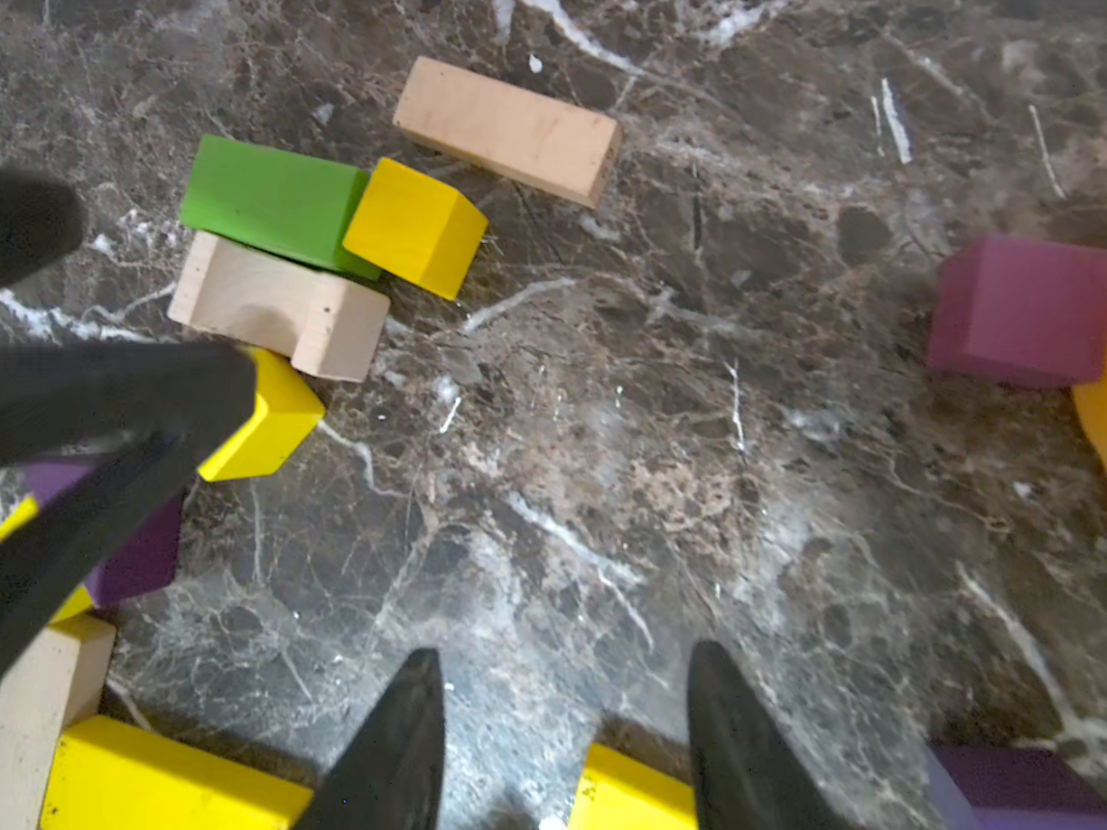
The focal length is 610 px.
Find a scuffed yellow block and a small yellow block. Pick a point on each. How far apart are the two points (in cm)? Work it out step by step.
Scuffed yellow block: at (630, 826), depth ~ 16.5 cm
Small yellow block: at (413, 232), depth ~ 18.5 cm
Gap across the image ~ 16.6 cm
Depth gap = 18.5 - 16.5 = 2.0 cm
Distance = sqrt(gap across the image**2 + depth gap**2) = sqrt(16.6**2 + 2.0**2) = 16.7 cm
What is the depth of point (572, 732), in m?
0.18
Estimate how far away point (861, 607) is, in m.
0.17
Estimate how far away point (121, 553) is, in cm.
19.9
